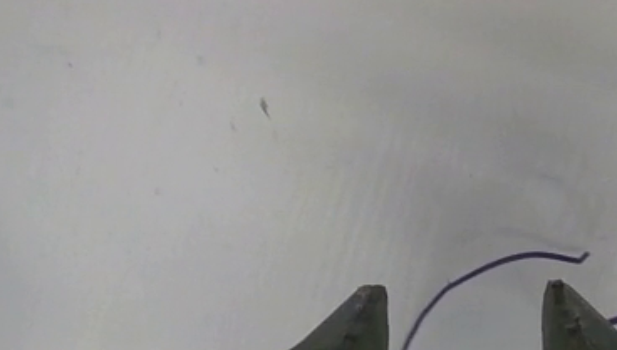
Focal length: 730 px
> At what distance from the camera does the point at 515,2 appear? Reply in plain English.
The point at 515,2 sits about 23.3 centimetres away.
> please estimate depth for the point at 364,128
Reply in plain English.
Roughly 25.1 centimetres.
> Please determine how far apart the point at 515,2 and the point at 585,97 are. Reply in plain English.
roughly 4.0 centimetres
